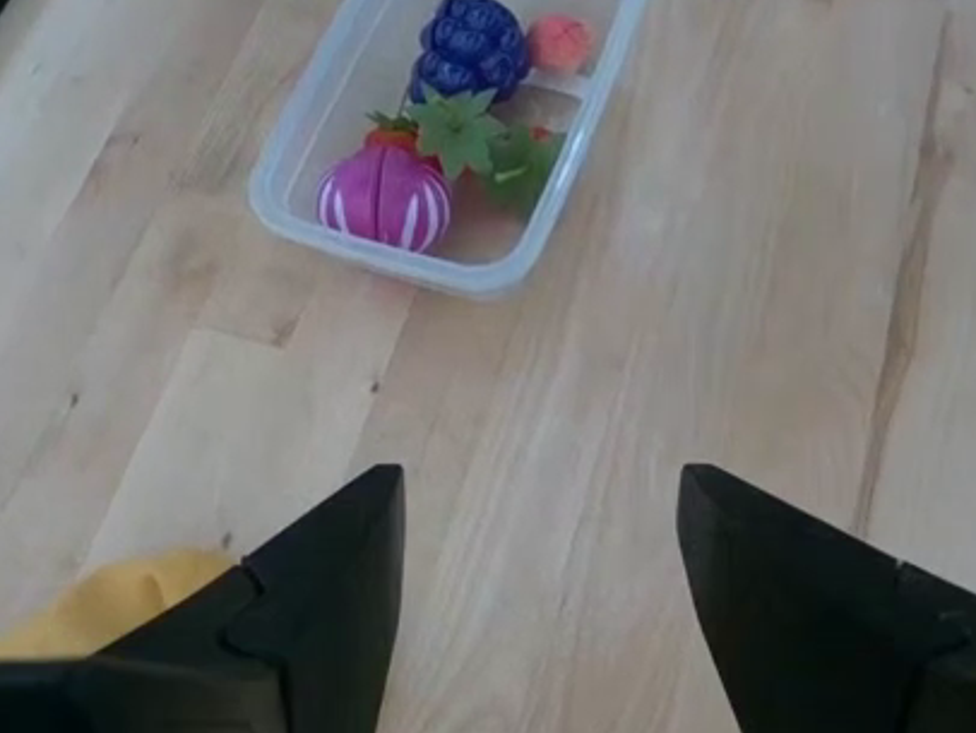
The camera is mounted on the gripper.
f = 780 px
**Question:** In gripper coordinates, how is the small pink fruit near (383, 195) offset from the fingertips?
Options: left: 4.7cm; up: 1.6cm; forward: 20.7cm | right: 4.7cm; up: 1.6cm; forward: 20.7cm
**Answer:** left: 4.7cm; up: 1.6cm; forward: 20.7cm

